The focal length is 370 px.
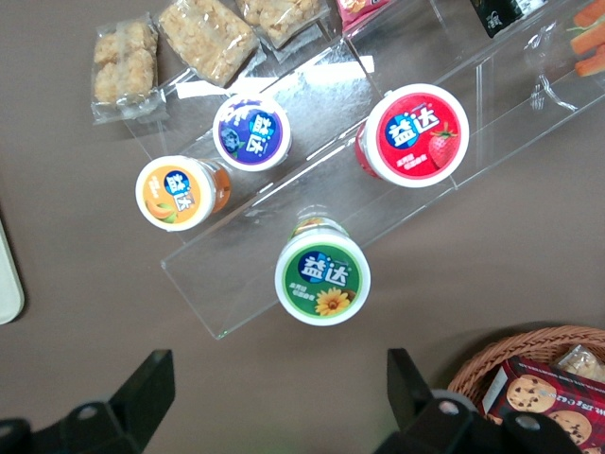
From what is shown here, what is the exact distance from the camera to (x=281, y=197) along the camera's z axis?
0.929 feet

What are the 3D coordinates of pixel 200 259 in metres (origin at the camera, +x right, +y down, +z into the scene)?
(-0.084, 0.026, 0.291)

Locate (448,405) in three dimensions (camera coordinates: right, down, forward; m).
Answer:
(0.037, 0.047, 0.095)

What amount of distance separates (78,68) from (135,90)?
10.9 centimetres

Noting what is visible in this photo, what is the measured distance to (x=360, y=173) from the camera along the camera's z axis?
27.9 cm

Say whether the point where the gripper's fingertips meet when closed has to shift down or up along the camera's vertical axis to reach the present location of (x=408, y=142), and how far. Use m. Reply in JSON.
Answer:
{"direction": "up", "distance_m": 0.098}

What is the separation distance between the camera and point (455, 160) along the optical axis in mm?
194

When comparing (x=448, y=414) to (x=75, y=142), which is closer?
(x=448, y=414)

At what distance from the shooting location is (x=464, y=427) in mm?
88

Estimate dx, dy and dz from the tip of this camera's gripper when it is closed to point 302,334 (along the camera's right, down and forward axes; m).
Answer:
(0.005, 0.081, 0.304)

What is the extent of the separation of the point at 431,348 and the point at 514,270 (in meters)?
0.14

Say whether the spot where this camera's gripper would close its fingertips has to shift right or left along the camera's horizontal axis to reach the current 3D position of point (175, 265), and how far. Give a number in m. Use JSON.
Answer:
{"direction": "left", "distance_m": 0.095}

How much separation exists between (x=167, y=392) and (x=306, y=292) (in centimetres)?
9.3

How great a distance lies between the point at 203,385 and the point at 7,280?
0.914 ft

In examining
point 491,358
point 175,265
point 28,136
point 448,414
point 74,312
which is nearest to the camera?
point 448,414

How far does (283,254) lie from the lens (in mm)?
206

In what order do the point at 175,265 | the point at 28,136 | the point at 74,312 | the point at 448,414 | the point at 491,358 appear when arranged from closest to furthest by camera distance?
the point at 448,414 < the point at 175,265 < the point at 491,358 < the point at 28,136 < the point at 74,312

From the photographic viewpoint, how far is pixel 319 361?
464mm

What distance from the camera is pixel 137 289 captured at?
1.487 ft

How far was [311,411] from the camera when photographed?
47.6 centimetres

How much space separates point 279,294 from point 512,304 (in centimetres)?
36.5

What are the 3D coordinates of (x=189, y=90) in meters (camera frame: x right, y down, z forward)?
(-0.133, -0.156, 0.413)

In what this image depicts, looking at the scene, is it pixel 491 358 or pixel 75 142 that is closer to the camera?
pixel 491 358

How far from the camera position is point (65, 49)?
16.18 inches

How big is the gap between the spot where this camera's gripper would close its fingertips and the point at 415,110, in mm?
137

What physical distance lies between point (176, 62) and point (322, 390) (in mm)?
435

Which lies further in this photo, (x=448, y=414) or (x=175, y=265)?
(x=175, y=265)
